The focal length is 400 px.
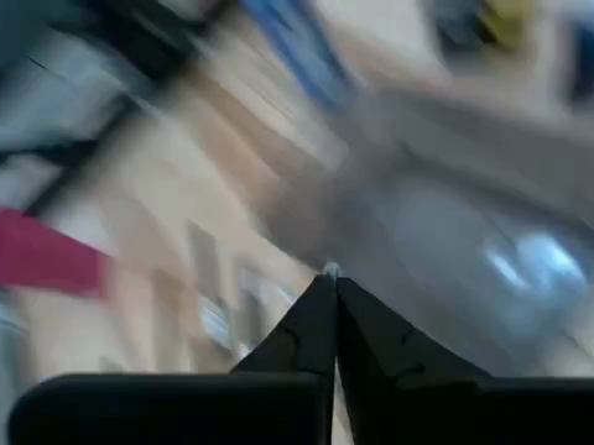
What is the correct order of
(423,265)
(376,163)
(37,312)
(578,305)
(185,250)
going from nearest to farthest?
(578,305) < (423,265) < (376,163) < (185,250) < (37,312)

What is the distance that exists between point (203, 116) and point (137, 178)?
11.3cm

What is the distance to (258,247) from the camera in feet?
1.240

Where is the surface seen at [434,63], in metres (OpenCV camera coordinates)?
(0.128, -0.147, 0.370)

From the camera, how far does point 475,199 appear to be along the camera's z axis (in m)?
0.304

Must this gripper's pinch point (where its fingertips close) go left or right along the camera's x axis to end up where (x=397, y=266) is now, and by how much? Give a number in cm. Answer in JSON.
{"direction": "right", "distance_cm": 6.8}

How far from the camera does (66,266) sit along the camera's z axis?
1.355 ft

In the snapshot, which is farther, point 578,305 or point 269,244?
point 269,244

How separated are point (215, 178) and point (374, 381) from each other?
15.40 inches

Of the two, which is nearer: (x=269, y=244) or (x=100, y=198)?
(x=269, y=244)

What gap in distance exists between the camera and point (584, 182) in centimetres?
27.5

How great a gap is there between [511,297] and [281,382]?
277mm

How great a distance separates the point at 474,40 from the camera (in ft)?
1.075

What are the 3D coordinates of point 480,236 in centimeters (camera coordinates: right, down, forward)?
(13.4, 1.1, 29.2)

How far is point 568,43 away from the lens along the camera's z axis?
0.268 metres

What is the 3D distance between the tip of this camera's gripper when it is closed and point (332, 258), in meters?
0.231

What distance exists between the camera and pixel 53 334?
18.10 inches

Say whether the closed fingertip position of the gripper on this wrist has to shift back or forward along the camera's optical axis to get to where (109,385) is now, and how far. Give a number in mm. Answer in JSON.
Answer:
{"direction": "back", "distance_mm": 74}

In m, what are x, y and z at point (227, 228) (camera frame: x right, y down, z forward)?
(-0.070, 0.006, 0.405)

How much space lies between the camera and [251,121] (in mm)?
448

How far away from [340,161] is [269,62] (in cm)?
18.3

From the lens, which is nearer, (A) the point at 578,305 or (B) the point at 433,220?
(A) the point at 578,305

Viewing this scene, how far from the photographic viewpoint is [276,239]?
0.372 meters

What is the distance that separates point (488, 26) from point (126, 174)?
43.0cm

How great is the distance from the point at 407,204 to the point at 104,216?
374mm

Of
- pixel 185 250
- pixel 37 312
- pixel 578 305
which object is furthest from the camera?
pixel 37 312

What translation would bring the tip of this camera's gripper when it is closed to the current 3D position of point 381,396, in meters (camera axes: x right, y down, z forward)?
(0.003, 0.009, -0.044)
